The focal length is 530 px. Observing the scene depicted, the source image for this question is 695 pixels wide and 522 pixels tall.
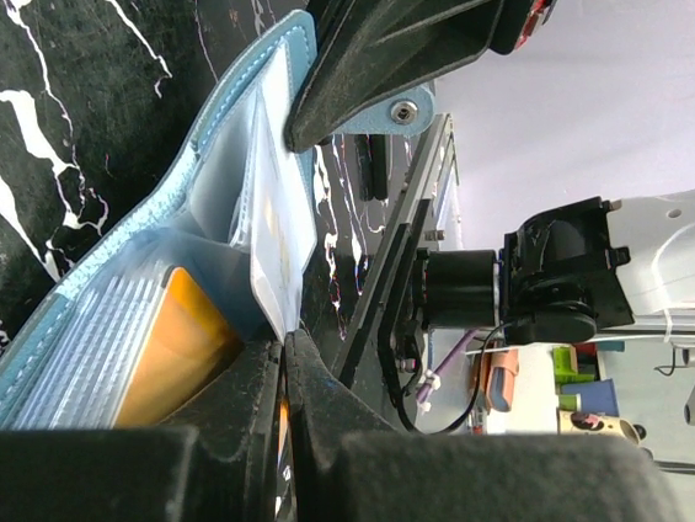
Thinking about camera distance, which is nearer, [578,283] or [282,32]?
[282,32]

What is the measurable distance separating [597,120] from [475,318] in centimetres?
33.7

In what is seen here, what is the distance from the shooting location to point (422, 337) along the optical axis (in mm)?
425

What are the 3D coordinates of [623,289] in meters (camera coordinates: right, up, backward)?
(0.172, -0.018, -0.352)

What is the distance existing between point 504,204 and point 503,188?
0.93 inches

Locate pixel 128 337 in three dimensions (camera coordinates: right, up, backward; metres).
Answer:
(-0.039, -0.014, -0.092)

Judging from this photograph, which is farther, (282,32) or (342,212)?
(342,212)

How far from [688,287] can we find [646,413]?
2.97 m

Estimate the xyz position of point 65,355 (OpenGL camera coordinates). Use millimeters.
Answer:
(-50, -17, -89)

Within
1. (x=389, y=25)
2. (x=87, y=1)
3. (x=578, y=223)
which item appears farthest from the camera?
(x=578, y=223)

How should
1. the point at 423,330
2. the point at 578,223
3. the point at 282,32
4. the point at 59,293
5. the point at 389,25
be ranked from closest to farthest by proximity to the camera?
the point at 59,293
the point at 282,32
the point at 389,25
the point at 578,223
the point at 423,330

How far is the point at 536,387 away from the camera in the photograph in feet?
9.39

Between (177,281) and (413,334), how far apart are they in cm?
30.5

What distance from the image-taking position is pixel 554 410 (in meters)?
2.78

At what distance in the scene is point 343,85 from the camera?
16.4 centimetres

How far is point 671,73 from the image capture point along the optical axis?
571mm

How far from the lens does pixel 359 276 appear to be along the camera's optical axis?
30.9 centimetres

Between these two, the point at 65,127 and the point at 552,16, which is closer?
the point at 65,127

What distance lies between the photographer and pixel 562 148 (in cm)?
64.3

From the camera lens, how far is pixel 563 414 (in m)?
2.85

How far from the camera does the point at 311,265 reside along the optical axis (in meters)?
0.24

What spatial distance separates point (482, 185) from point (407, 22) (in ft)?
1.80

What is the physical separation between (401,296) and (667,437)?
2950mm
